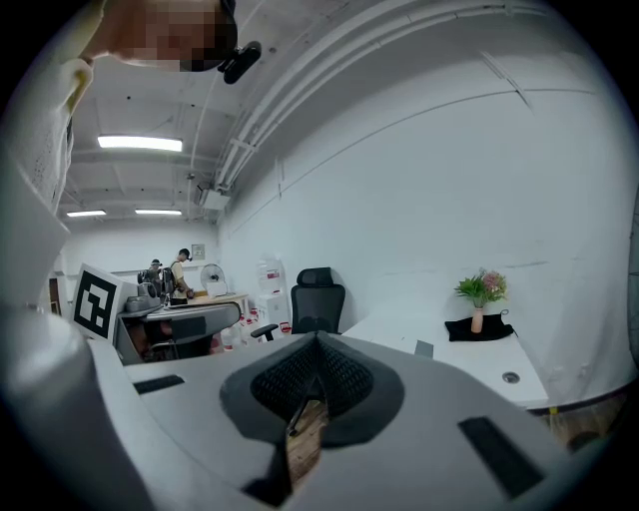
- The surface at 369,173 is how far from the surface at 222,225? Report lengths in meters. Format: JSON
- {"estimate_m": 4.513}
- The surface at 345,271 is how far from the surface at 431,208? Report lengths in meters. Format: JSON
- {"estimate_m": 0.741}
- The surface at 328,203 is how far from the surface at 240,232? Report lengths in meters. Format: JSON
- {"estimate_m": 2.344}
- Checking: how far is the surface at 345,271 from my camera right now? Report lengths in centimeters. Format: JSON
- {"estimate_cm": 117.4}
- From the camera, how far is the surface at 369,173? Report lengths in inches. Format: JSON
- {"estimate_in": 38.8}
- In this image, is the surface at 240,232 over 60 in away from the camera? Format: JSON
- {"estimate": true}
